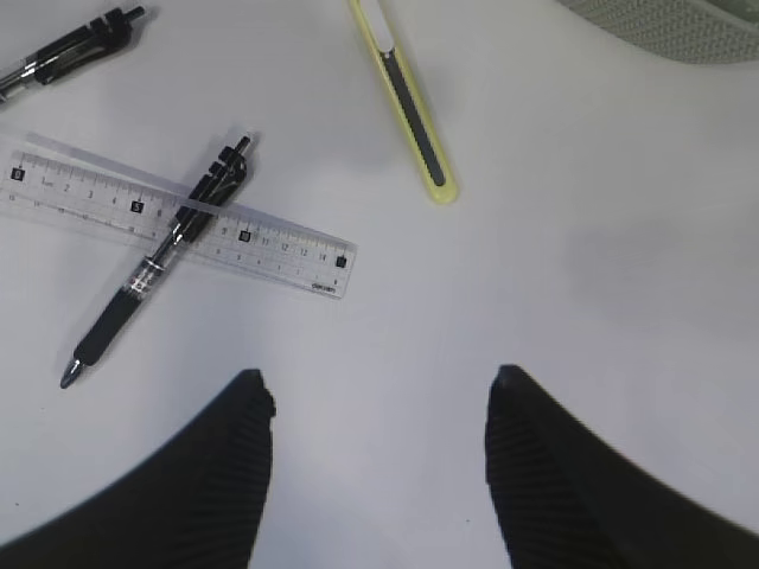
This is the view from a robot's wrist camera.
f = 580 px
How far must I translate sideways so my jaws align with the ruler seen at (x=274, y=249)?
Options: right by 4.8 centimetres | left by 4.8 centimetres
left by 4.8 centimetres
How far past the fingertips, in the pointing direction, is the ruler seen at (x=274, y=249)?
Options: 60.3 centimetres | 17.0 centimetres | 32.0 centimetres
17.0 centimetres
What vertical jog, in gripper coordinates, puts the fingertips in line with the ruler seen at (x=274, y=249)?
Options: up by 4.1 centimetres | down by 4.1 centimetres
down by 4.1 centimetres
